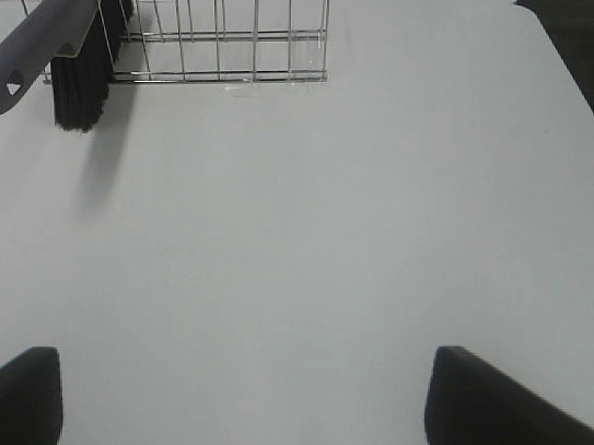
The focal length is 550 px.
Input: How far laterally do the gripper fingers have to travel to be aligned with the brush at column 37, row 56 in mm? Use a full sentence.
Output: In the left-right direction, the brush at column 37, row 56 is displaced from the claw by 132 millimeters left.
Input: Should the gripper go up or down in the onboard camera view so it's aimed squarely at the brush at column 37, row 56? Use a full sentence.
Output: For the fingers to point right at the brush at column 37, row 56, the wrist-cam view says move up.
Input: Along the line the hand is pointing, how far ahead of the fingertips does the brush at column 37, row 56 lie in mm? Use a full sentence.
Output: The axial distance from the jaws to the brush at column 37, row 56 is 290 millimeters.
